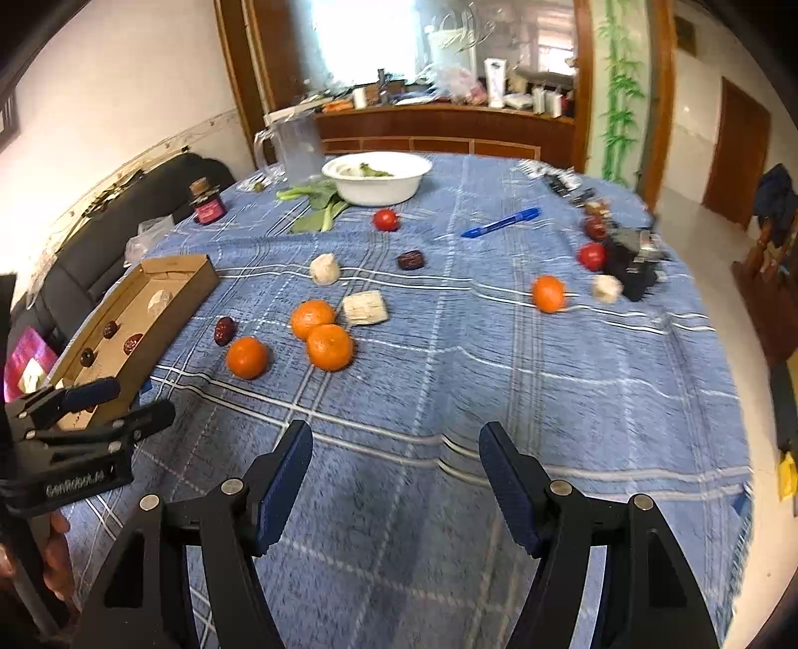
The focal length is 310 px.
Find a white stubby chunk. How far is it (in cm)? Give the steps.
Pixel: (364, 307)
Edges: (345, 313), (384, 303)
Size in the image = sqrt((384 - 345)**2 + (313 - 303)**2) = 40 px
Actual size ~ 3.2 cm
Depth = focal length * actual size / size in the image = 310 * 3.2 / 40 = 24.8 cm
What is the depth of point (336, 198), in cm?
41.5
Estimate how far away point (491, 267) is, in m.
0.282
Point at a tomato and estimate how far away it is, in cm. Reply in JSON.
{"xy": [386, 219], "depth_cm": 33.5}
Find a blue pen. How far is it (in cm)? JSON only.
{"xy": [533, 212], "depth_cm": 34.6}
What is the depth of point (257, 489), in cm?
7.1
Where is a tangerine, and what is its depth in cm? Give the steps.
Pixel: (330, 348)
Edges: (306, 347), (353, 347)
Size in the image = 353 - 306 = 47 px
Actual size ~ 3.4 cm
Depth = focal length * actual size / size in the image = 310 * 3.4 / 47 = 22.4 cm
